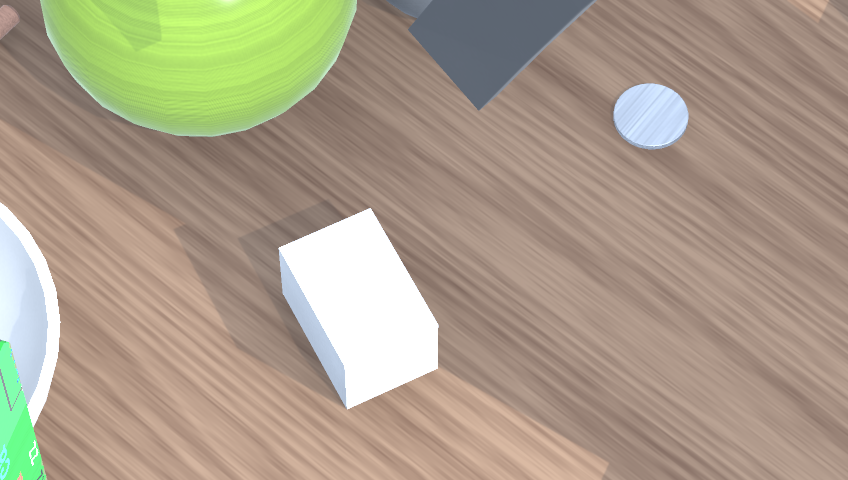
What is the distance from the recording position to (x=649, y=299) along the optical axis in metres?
0.735

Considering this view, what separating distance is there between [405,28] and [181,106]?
3.43 inches

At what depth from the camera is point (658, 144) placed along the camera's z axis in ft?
2.482

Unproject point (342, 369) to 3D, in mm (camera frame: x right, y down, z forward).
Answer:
(-20, 32, 702)

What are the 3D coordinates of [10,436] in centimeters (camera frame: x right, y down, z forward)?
(-8.2, 3.9, 55.7)

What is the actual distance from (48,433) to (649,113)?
0.183 m

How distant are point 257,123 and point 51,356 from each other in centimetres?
8.9

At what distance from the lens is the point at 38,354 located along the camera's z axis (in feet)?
2.300

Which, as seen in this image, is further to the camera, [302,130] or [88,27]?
[302,130]

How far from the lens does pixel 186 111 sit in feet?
2.358

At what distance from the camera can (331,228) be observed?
71.8 cm

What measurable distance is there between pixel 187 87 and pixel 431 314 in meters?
0.084

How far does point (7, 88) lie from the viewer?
2.520ft

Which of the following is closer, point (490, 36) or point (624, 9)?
point (490, 36)

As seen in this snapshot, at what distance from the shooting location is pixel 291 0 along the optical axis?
708 millimetres

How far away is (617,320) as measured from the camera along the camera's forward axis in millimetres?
732

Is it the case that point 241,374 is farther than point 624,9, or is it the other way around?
point 624,9

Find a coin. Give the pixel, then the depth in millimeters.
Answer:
[650, 116], 761 millimeters
